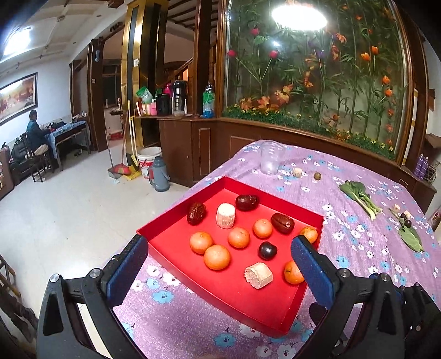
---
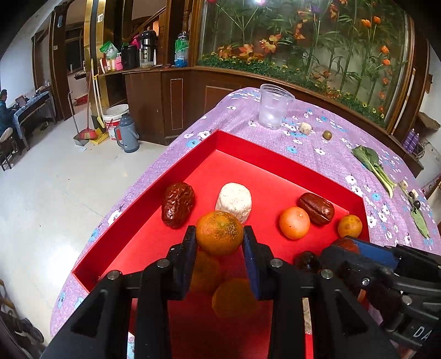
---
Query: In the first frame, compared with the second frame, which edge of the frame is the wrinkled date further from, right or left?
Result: Left
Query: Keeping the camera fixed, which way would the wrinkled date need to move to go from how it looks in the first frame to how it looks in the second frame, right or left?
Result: Left
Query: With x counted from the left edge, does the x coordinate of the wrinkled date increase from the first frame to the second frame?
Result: No
